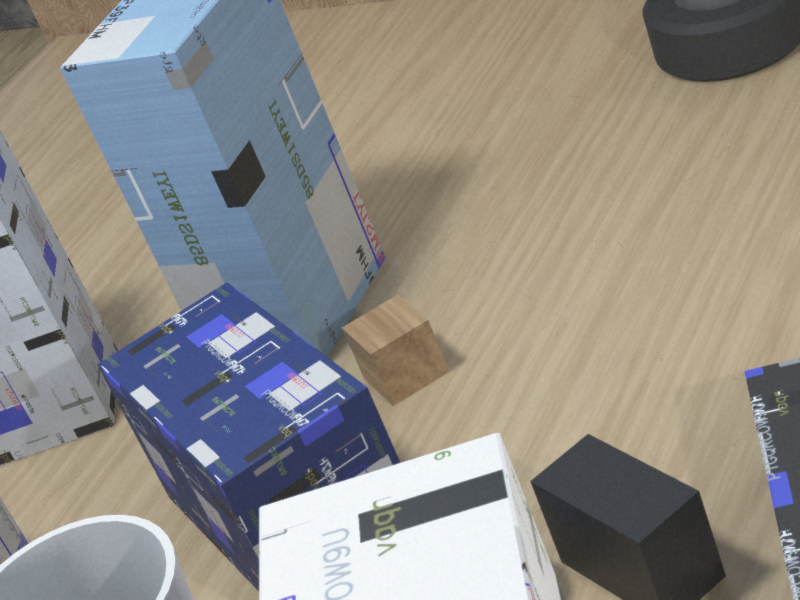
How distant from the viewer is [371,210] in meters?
0.916

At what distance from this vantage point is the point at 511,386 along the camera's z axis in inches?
29.57

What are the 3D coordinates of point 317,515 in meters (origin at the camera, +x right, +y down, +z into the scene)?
(-0.018, 0.048, 0.380)

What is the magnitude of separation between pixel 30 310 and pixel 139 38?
14.0 cm

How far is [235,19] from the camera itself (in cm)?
75.8

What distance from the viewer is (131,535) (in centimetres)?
58.7

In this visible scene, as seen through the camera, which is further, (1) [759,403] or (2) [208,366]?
(2) [208,366]

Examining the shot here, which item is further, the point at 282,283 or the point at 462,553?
the point at 282,283

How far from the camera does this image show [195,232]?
77.9cm

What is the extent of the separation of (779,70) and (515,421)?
27.8cm

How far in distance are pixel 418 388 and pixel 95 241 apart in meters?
0.298

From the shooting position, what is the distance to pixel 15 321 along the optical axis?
79.2 centimetres

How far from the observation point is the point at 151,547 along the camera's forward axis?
0.583 m

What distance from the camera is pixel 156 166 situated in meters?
0.761

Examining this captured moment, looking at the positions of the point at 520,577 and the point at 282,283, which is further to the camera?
the point at 282,283

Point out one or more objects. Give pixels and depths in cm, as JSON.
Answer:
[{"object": "box", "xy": [242, 417], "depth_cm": 65.7}, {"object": "block", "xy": [628, 524], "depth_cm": 59.4}]

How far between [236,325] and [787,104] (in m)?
0.322

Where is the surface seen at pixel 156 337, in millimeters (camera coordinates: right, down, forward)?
(-103, 16, 726)
